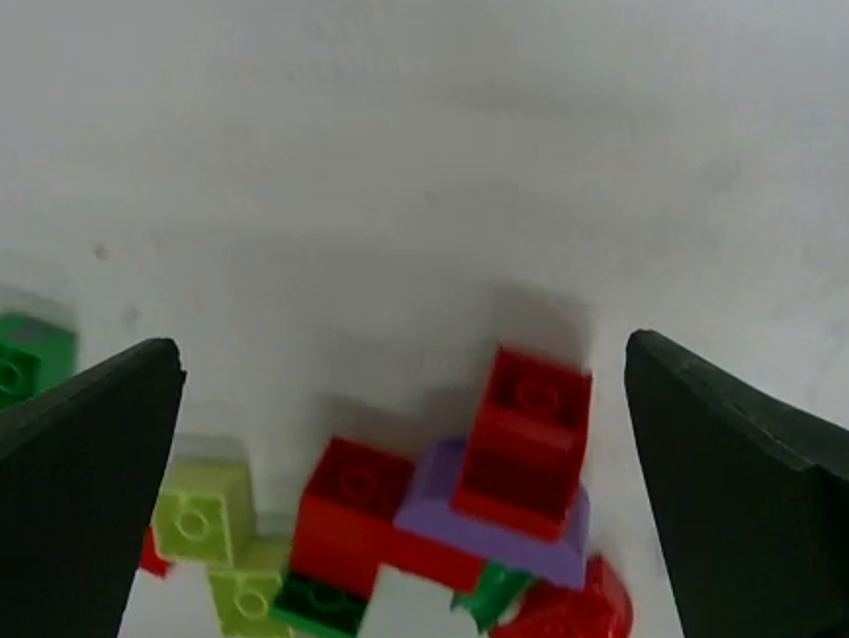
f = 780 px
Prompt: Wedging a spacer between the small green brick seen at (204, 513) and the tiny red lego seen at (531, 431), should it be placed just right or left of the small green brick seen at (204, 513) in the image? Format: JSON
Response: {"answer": "right"}

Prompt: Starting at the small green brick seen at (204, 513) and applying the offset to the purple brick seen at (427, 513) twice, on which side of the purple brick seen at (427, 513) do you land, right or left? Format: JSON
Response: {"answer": "right"}

